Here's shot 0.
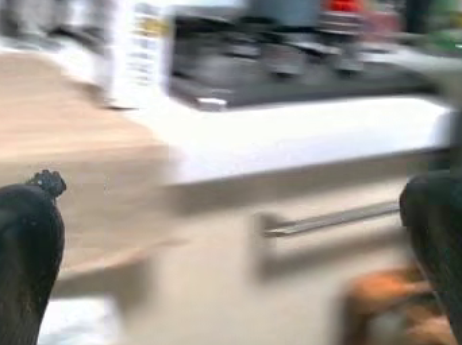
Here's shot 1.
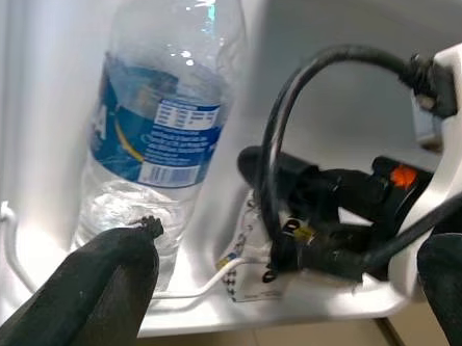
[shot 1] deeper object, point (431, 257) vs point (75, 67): point (75, 67)
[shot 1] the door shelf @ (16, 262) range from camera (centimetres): 22.5
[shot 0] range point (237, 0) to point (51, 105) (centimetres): 39.7
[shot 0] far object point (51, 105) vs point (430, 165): point (430, 165)
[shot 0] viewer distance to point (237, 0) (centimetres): 73.4
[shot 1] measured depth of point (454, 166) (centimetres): 17.7
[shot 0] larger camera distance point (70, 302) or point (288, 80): point (288, 80)
